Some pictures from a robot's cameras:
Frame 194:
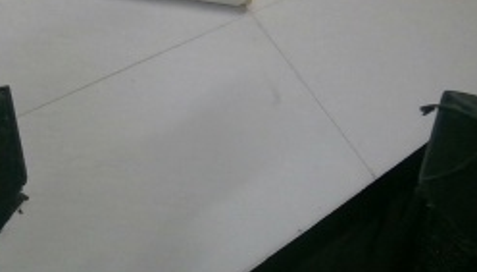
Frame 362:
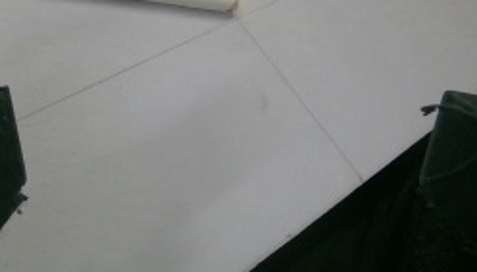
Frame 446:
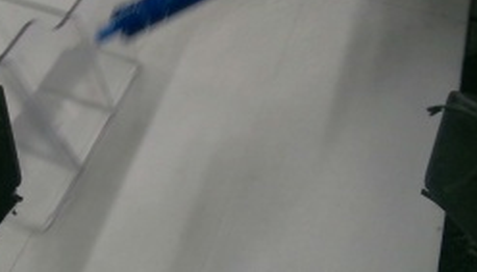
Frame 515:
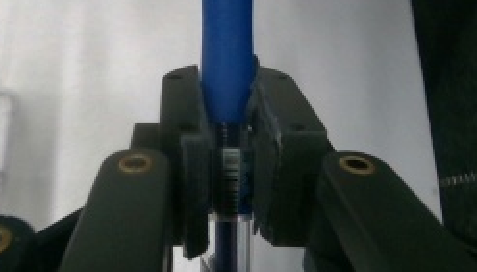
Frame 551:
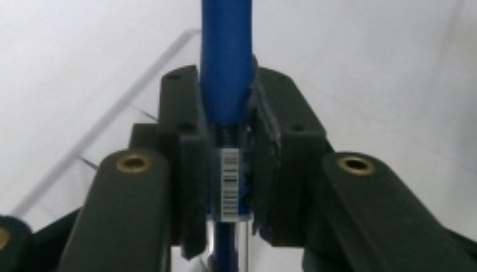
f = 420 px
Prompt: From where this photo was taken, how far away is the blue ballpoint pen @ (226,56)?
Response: ~99 millimeters.

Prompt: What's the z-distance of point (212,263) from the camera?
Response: ~100 millimeters.

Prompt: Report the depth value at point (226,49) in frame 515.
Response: ~98 millimeters.

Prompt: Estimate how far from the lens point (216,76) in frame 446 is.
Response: ~270 millimeters.

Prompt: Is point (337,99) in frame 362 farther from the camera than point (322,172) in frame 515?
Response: Yes.

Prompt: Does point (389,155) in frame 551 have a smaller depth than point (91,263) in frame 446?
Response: No.

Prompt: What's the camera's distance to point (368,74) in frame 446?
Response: ~275 millimeters.

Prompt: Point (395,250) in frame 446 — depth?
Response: ~219 millimeters.

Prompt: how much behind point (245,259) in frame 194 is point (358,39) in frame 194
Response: ~68 millimeters.

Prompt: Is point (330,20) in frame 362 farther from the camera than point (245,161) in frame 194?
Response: Yes.

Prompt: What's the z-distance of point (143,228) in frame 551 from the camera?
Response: ~63 millimeters.

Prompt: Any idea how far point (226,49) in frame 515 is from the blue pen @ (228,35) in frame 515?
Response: ~3 millimeters.

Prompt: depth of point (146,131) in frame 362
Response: ~187 millimeters.

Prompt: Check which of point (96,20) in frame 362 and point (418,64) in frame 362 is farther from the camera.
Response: Point (418,64) in frame 362.

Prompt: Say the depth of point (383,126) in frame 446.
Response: ~256 millimeters.

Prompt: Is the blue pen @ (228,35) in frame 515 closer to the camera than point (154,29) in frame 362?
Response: Yes.

